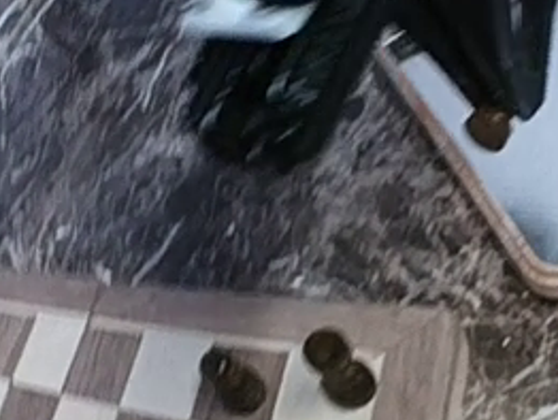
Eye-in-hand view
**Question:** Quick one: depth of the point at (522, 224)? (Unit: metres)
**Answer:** I'd say 0.269 m.

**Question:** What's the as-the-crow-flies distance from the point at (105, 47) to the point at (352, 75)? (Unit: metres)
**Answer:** Close to 0.316 m.

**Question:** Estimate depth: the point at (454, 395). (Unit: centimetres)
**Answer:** It's 22.3 cm away.

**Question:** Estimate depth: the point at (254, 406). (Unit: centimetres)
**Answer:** It's roughly 23.7 cm from the lens.

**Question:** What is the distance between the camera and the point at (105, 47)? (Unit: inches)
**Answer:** It's about 17.4 in away.

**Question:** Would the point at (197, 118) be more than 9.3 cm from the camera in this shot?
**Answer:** Yes

